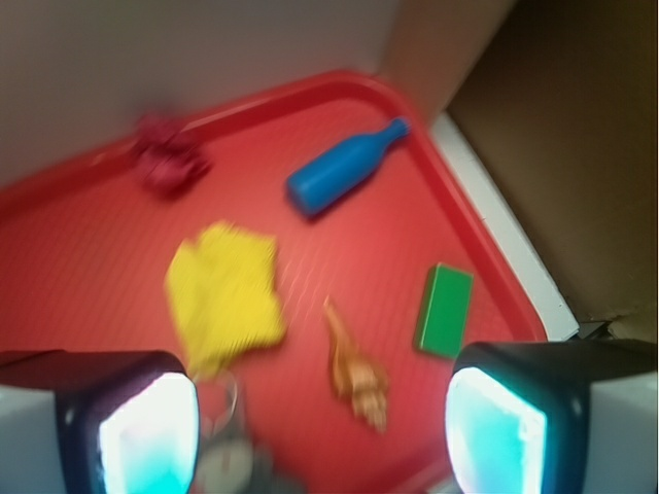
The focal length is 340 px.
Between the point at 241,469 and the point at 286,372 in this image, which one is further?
the point at 286,372

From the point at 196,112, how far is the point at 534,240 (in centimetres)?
29.1

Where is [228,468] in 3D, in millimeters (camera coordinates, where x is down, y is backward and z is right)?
(114, -172, -45)

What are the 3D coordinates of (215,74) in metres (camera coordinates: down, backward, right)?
(-0.127, -0.237, -0.070)

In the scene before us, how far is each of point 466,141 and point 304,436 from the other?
0.27m

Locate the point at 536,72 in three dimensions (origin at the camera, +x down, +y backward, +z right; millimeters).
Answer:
(-122, -217, 152)

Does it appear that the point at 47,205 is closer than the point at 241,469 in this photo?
No

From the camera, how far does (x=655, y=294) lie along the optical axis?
20.2cm

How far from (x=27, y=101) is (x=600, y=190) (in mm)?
370

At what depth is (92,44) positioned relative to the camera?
181 mm

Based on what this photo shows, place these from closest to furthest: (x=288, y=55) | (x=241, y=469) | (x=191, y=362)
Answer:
(x=241, y=469) → (x=191, y=362) → (x=288, y=55)

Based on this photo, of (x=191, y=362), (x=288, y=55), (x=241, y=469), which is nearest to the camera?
(x=241, y=469)

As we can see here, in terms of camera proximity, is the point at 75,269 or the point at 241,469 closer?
the point at 241,469

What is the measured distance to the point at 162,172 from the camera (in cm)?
22.9

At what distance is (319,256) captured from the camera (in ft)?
0.81

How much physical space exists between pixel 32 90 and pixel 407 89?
0.860ft

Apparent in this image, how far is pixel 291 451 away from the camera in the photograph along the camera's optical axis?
209 millimetres

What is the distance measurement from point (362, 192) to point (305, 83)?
0.335 feet

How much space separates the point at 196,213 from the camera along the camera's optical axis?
25.0 centimetres

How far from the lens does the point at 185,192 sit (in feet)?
0.83

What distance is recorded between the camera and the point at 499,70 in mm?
240

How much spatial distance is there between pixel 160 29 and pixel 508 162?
26.8 centimetres

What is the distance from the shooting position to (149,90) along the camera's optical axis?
0.735 ft
